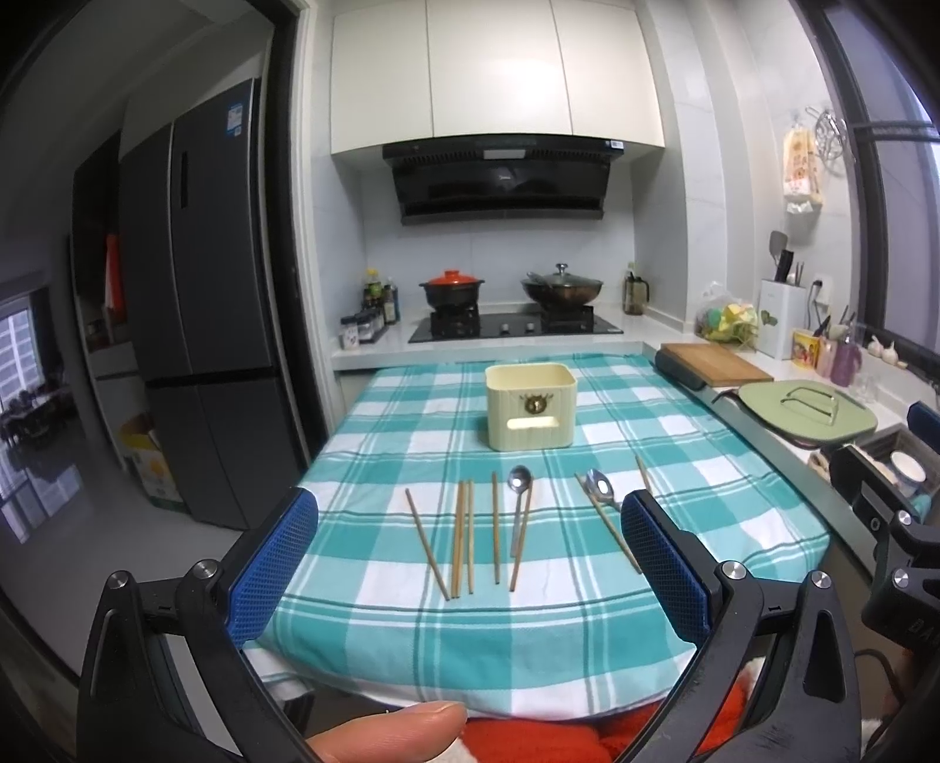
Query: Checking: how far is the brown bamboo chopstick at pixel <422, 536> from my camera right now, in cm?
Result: It's 46.0 centimetres away.
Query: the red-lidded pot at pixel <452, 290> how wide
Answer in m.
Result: My estimate is 0.198 metres.
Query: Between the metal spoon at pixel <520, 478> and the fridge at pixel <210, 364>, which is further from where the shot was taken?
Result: The fridge is more distant.
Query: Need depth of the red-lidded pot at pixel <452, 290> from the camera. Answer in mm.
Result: It's roughly 1281 millimetres from the lens.
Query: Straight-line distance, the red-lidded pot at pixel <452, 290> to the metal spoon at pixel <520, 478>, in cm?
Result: Just about 89.3 centimetres.
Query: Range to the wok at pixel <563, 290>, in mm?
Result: It's 1214 millimetres away.
